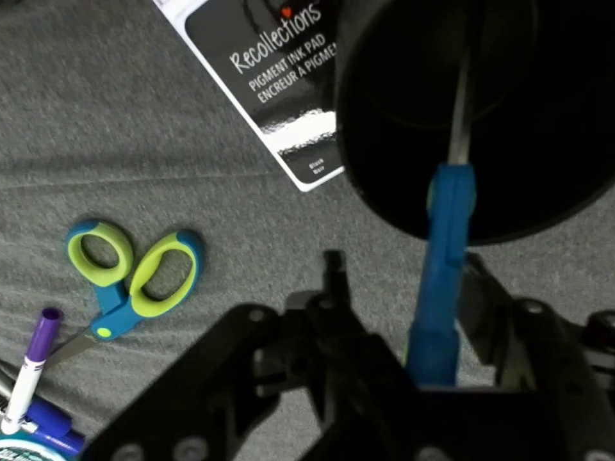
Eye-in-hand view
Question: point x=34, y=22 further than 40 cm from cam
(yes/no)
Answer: no

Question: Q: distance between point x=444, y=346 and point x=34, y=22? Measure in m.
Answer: 0.250 m

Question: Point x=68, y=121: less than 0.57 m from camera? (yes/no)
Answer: yes

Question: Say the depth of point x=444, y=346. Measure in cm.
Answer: 12.8 cm

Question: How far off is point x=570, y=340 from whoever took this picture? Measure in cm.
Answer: 10.3 cm

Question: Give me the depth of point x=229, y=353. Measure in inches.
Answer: 4.0 in

